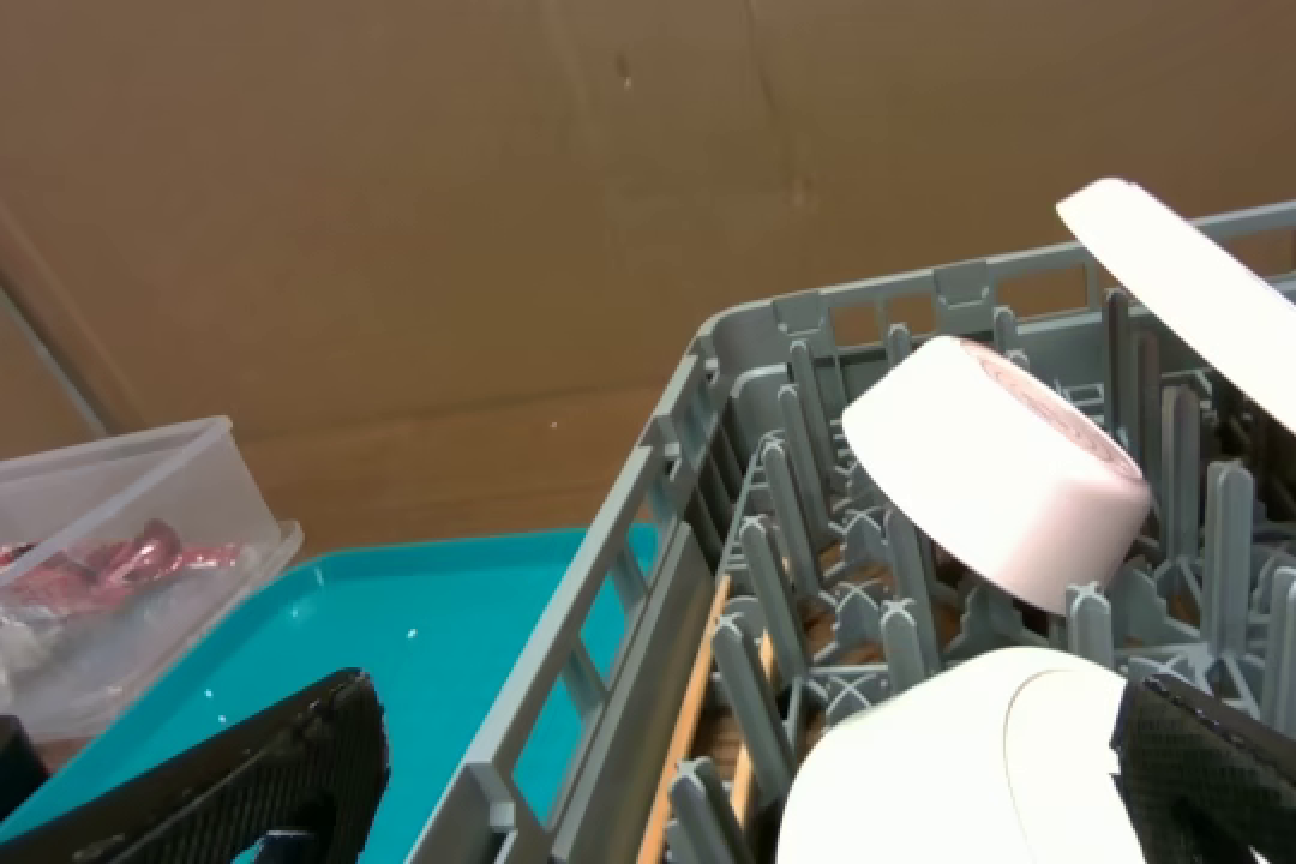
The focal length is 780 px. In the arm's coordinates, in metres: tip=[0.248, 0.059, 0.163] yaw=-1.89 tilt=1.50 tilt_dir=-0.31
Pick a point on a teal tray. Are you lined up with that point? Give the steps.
Teal tray: pixel (418, 613)
Going straight down, the gripper lands: below the image
Offset right in the image ~ -0.244 m
Offset up in the image ~ 0.276 m
Image right, in the arm's axes = (cos(yaw), sin(yaw)) = (cos(-1.89), sin(-1.89)) = (-0.314, -0.949)
Image up, in the arm's axes = (-sin(yaw), cos(yaw)) = (0.949, -0.314)
Move = offset right * image right + offset up * image up = -0.244 * (-0.314, -0.949) + 0.276 * (0.949, -0.314) = (0.339, 0.145) m
Goal = tip + move = (0.248, 0.059) + (0.339, 0.145) = (0.587, 0.204) m
Distance to move = sqrt(0.339**2 + 0.145**2) = 0.369 m
Lined up (within 0.02 m)? 0.369 >= 0.02, so no
